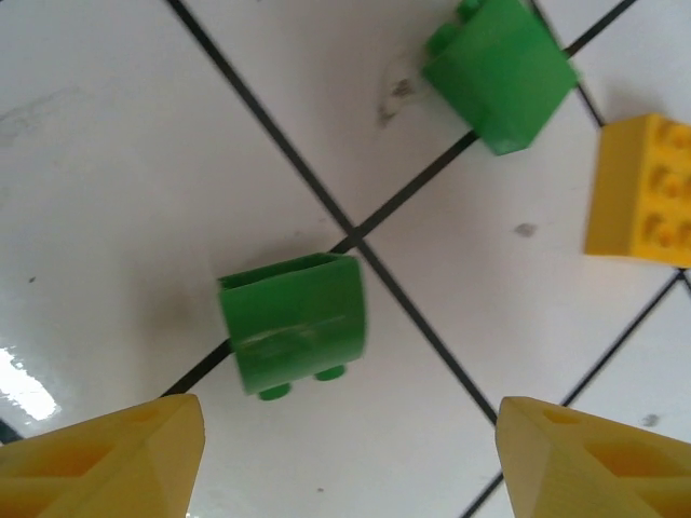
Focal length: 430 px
In a camera coordinate system whose z axis points into the scene, would the yellow brick at column 642, row 189 sit at a higher z than the green brick at column 294, row 324?
Answer:
yes
If the yellow brick at column 642, row 189 and the green brick at column 294, row 324 were slid sideways until both sat on one line of sight from the camera, which would block the view of the other, the green brick at column 294, row 324 or the yellow brick at column 642, row 189?
Answer:
the green brick
If the green brick at column 294, row 324 were in the middle of the frame, which direction, left or right, would the camera turn to put the yellow brick at column 642, row 189 there instead?
Answer:
right
Which direction in the camera image, left or right, would you advise sending the gripper so it ends up nearer the yellow brick at column 642, row 189?
Answer:
right
